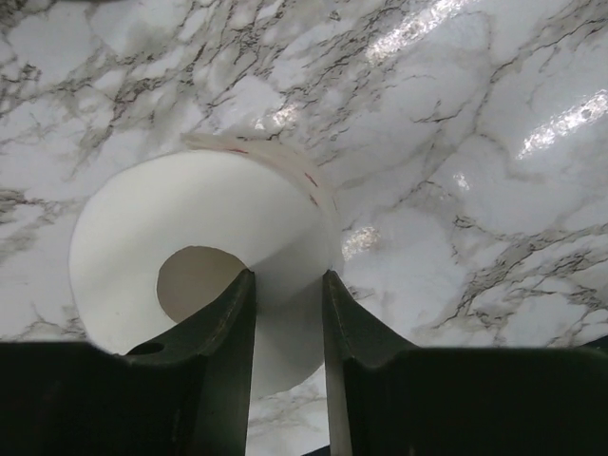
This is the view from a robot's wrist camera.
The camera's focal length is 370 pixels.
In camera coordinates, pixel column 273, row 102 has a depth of 235 millimeters.
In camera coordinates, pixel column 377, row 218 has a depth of 249 millimeters.
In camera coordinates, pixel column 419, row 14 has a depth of 213 millimeters.
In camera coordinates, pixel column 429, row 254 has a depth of 253 millimeters.
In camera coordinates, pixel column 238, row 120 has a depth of 240 millimeters.
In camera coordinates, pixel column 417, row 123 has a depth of 230 millimeters.
